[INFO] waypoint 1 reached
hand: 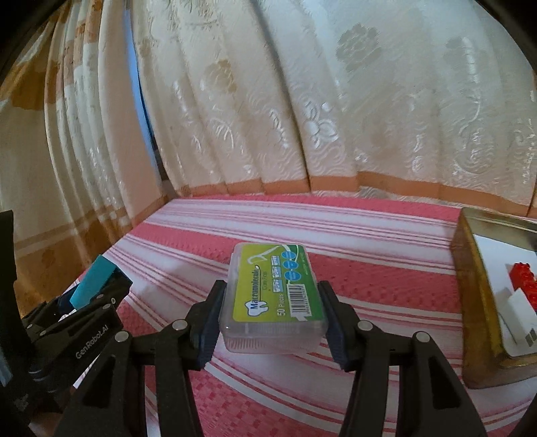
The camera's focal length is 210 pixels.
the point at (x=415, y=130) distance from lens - 23 cm
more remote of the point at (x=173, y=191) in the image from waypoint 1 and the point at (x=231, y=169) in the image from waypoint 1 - the point at (x=173, y=191) in the image from waypoint 1
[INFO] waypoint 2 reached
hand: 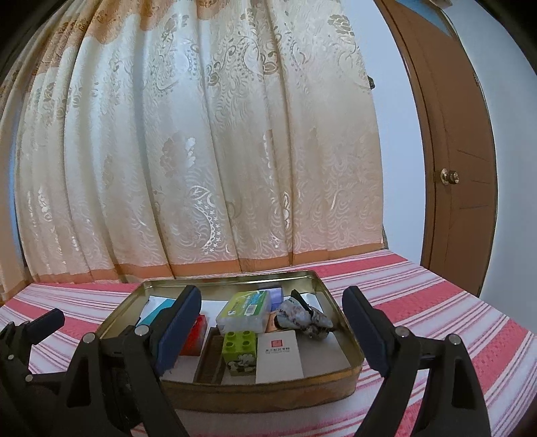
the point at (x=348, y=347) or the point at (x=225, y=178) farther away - the point at (x=225, y=178)
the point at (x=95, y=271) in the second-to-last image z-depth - 14 cm
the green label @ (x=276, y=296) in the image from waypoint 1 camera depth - 10 cm
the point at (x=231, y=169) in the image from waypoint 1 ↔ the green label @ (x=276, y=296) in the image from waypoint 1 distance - 38 cm
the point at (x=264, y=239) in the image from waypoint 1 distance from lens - 29 cm
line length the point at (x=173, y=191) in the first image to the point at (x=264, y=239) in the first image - 40 cm
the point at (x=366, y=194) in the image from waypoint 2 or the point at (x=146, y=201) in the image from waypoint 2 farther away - the point at (x=366, y=194) in the image from waypoint 2
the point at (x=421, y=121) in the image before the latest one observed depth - 22 cm
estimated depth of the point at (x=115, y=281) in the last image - 39 cm
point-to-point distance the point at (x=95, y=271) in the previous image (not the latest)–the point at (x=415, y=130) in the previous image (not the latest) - 45 cm
